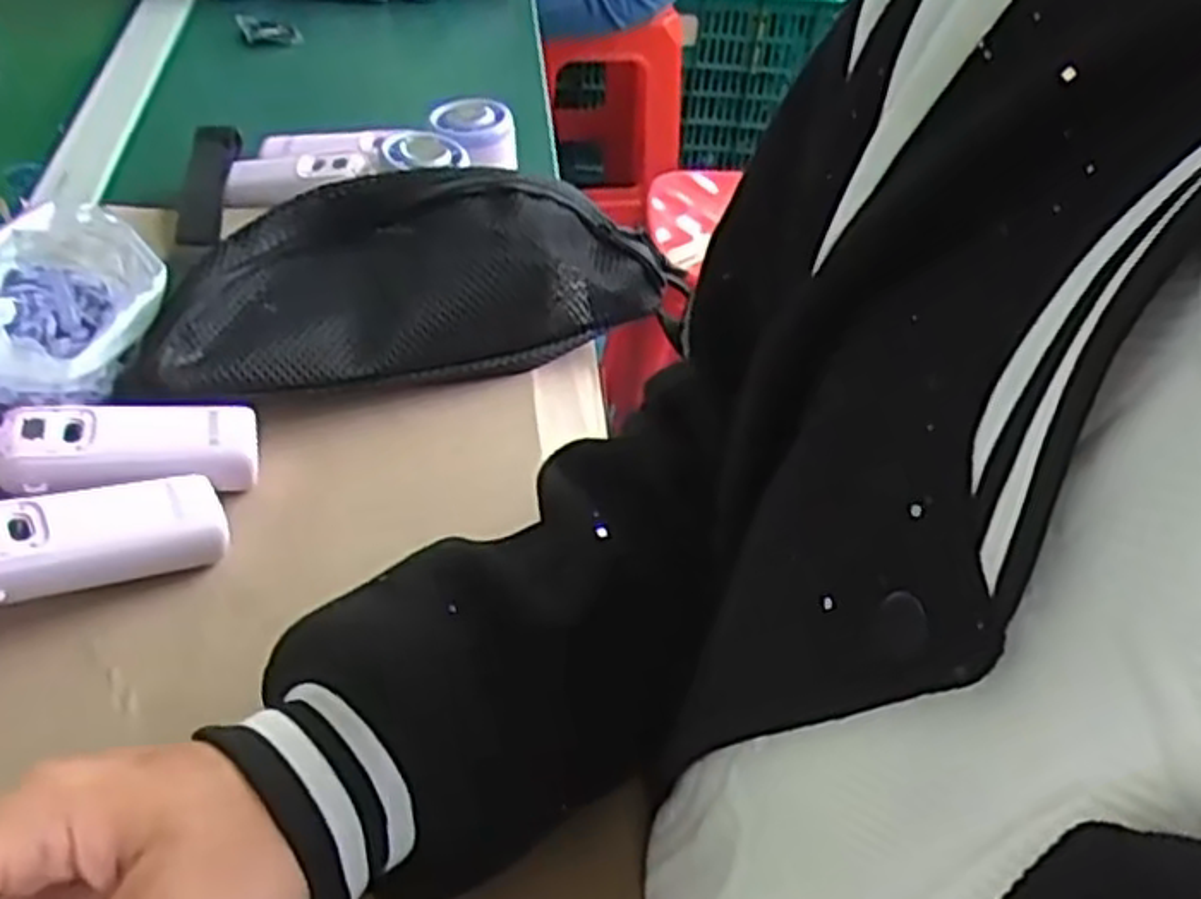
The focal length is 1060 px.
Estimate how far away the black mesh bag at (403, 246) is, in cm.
55.8
